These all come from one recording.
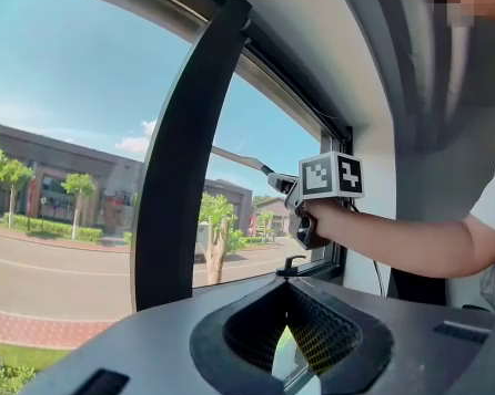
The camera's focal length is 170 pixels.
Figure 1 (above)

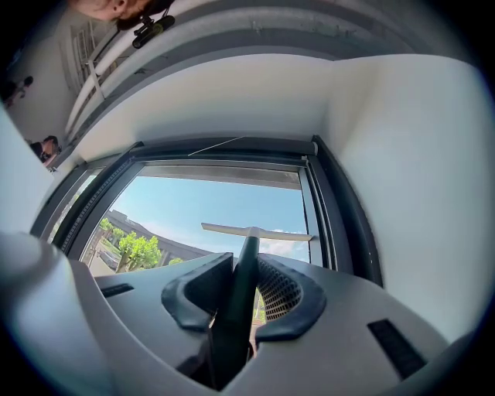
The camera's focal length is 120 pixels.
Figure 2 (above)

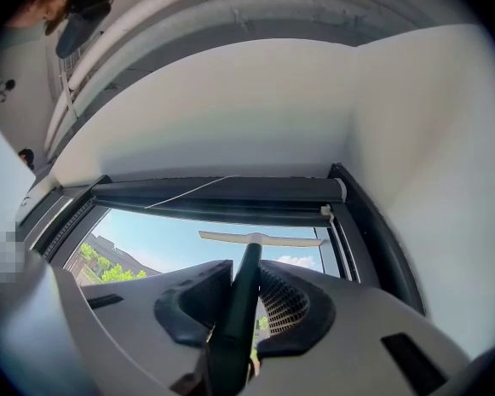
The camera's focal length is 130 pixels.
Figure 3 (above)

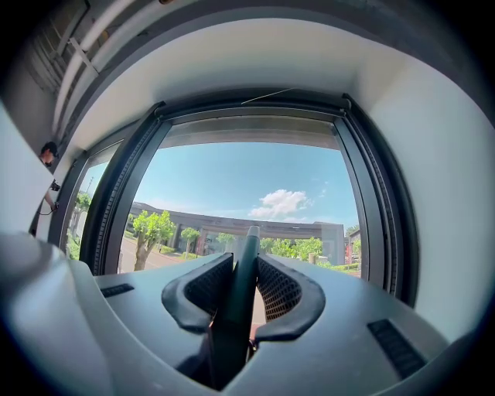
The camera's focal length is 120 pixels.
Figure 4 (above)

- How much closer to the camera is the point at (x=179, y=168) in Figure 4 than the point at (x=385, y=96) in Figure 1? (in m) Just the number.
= 0.155
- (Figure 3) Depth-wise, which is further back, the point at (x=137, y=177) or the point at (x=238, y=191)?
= point at (x=137, y=177)
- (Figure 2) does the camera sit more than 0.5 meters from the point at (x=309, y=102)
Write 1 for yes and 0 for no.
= 0
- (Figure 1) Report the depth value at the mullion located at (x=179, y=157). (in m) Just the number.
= 0.315
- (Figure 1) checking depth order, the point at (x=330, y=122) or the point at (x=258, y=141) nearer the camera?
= point at (x=258, y=141)
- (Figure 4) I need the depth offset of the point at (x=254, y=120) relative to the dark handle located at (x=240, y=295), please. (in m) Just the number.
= 0.378
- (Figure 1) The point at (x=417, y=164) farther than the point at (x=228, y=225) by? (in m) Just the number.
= 0.682
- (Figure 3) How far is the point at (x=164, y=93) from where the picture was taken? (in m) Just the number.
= 0.215
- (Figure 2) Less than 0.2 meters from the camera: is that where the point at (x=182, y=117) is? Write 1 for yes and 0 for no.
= 0
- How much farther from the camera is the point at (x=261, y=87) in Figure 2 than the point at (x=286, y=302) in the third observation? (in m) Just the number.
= 0.222
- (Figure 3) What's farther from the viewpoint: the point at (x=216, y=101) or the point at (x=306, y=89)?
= point at (x=216, y=101)
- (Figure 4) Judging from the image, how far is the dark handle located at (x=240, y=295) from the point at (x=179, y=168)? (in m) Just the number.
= 0.456
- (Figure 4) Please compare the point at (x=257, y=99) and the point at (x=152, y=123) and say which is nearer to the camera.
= point at (x=257, y=99)
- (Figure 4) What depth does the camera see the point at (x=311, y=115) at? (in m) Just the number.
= 0.365
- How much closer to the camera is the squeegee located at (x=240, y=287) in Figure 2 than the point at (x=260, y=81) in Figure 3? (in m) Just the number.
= 0.113
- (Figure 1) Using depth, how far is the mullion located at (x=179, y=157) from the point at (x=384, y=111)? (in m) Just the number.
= 1.004
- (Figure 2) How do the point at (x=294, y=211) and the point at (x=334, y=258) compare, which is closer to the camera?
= point at (x=334, y=258)
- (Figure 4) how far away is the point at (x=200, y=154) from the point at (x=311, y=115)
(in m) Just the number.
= 0.461
